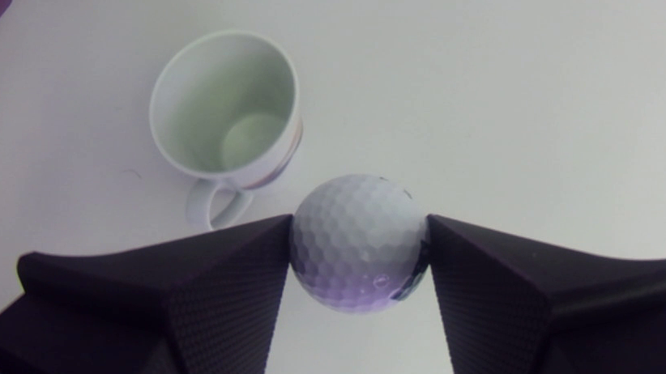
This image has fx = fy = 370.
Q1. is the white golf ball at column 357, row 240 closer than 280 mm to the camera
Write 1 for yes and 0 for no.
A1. 1

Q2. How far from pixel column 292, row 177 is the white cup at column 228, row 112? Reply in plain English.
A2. Best guess: 66 mm.

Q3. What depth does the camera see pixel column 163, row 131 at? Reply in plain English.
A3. About 182 mm from the camera.

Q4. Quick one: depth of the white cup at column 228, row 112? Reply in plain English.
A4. Looks like 250 mm.

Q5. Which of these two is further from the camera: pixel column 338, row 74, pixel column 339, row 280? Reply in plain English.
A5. Pixel column 338, row 74 is further away.

